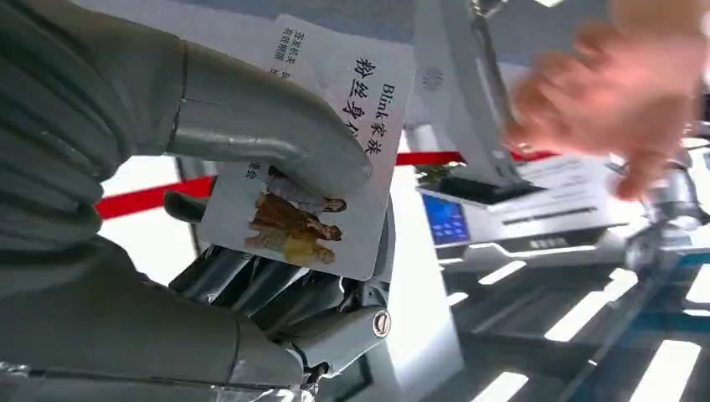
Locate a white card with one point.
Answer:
(368, 201)

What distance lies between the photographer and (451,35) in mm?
1390

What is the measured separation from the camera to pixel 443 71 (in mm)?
1418

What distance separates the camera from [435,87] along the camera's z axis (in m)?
1.461

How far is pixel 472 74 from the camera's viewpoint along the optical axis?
4.570 ft

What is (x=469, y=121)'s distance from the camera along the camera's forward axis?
1359 mm

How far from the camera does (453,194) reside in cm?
130.0
